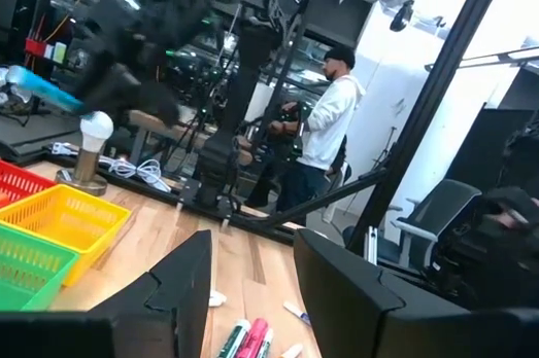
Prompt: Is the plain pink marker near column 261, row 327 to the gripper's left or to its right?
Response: For the plain pink marker near column 261, row 327, it's right.

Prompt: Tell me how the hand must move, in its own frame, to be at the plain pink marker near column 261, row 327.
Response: Go 3.1 centimetres to the right, 24.1 centimetres down and 22.5 centimetres forward.

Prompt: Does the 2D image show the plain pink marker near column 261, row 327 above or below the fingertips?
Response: The plain pink marker near column 261, row 327 appears below the fingertips in the 2D image.

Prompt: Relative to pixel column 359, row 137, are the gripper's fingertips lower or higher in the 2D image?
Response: In the 2D image, the gripper's fingertips appear lower than pixel column 359, row 137.

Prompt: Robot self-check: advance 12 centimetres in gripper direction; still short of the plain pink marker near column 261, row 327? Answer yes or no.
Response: yes

